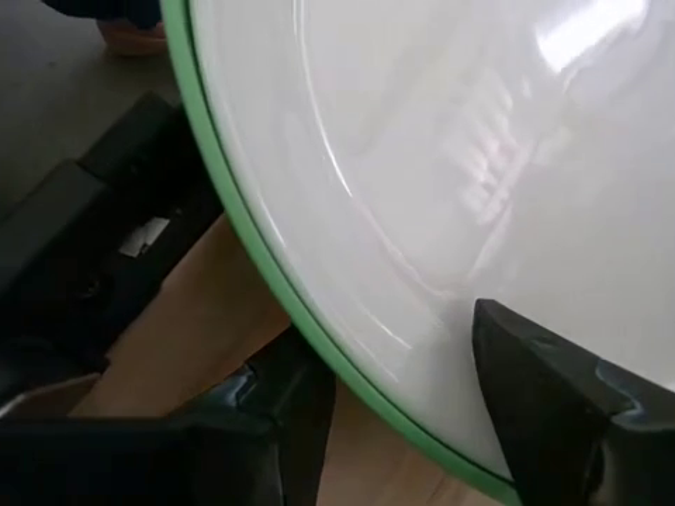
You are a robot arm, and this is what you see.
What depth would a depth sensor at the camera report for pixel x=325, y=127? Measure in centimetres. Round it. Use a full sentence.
From the viewpoint of this photo, pixel x=325, y=127 is 10 centimetres away.
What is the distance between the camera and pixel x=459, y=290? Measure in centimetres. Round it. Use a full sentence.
Pixel x=459, y=290 lies at roughly 11 centimetres from the camera.
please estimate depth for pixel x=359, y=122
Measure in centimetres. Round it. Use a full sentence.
From the lens, pixel x=359, y=122 is about 10 centimetres away.
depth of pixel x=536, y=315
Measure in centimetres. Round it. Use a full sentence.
Pixel x=536, y=315 lies at roughly 11 centimetres from the camera.
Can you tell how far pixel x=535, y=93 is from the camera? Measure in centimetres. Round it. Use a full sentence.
The camera sees pixel x=535, y=93 at a depth of 12 centimetres.
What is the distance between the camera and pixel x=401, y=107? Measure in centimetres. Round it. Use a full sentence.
Seen from the camera, pixel x=401, y=107 lies at a depth of 11 centimetres.
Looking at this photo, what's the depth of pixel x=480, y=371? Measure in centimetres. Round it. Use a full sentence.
As far as I can tell, pixel x=480, y=371 is 10 centimetres from the camera.
